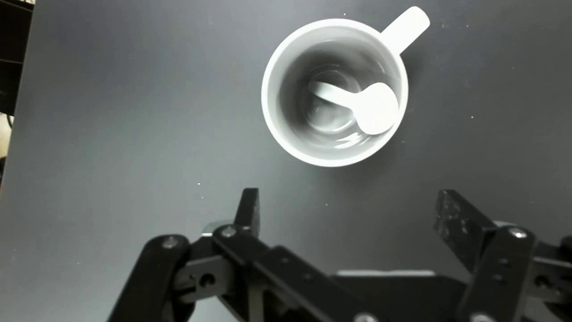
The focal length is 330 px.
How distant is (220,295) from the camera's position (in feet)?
0.384

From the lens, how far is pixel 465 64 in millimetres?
300

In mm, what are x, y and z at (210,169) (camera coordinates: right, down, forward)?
(-81, 7, 344)

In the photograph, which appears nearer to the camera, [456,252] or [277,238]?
[456,252]

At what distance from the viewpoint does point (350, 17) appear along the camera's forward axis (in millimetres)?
305

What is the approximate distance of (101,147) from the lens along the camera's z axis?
1.164 ft

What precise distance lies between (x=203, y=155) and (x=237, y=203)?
0.201ft

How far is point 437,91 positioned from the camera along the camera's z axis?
1.005ft

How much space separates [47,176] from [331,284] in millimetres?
401

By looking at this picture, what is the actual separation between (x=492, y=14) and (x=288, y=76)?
203 mm

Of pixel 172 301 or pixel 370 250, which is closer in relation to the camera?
pixel 172 301

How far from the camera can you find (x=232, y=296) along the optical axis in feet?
0.374

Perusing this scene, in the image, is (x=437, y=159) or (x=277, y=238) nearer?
(x=437, y=159)

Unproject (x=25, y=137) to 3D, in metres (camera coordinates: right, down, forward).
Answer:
(-0.291, -0.028, 0.364)

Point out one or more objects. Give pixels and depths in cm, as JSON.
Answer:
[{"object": "spoon", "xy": [376, 108], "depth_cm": 19.9}]

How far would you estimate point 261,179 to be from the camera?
0.338 meters

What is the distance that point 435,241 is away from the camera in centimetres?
32.8

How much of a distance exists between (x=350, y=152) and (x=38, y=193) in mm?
364
